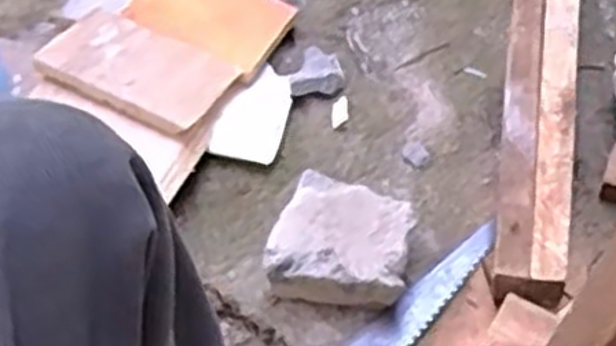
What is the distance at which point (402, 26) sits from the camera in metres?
1.13

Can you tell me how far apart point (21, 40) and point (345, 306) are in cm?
51.1

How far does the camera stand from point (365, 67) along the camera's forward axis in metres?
1.09

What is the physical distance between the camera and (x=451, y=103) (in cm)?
104.8

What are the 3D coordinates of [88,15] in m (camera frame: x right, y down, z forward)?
(-0.241, -0.176, 1.076)

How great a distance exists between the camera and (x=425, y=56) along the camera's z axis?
1.10 meters

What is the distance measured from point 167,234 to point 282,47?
2.122 feet

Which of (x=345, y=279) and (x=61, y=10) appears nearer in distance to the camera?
(x=345, y=279)

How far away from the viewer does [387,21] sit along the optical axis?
113.5 centimetres

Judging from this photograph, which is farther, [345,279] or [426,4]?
[426,4]

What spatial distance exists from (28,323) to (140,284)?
55 millimetres

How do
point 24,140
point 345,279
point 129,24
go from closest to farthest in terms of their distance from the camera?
1. point 24,140
2. point 345,279
3. point 129,24

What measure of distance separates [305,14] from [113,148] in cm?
72.0

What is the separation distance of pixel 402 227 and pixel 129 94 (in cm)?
32.5

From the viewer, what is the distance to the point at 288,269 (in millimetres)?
883

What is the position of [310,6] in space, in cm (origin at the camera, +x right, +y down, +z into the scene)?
(0.4, -20.5, 113.9)

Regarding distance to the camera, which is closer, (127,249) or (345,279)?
(127,249)

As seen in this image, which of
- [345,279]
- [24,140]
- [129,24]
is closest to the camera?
[24,140]

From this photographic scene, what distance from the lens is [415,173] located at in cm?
100.5

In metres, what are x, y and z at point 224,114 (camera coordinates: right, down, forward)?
(-0.087, -0.064, 1.021)

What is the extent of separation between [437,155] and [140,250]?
0.62 metres

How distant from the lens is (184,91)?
3.366 ft

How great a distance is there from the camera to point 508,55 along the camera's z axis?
1029mm
